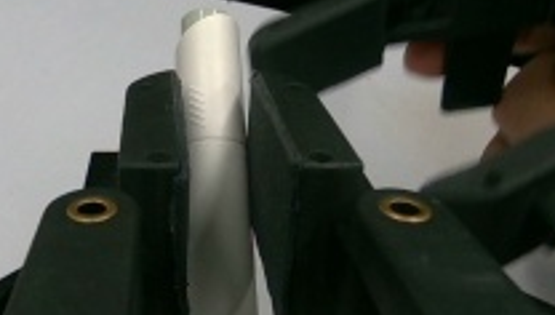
Of the surface at (366, 140) and the surface at (481, 217), is the latter farther from the camera?

no

Give me the depth of the surface at (425, 113). (Unit: inches) Just the number.

14.5

what is distance of the surface at (332, 9) to the camera
(Unit: inches) Just the number.

6.0

What is the depth value of the surface at (526, 30)? (Unit: inches) Just the number.

7.6

Please compute the straight-line distance between the surface at (172, 9) and the surface at (366, 140). (Unit: inches) Just the number.

6.9

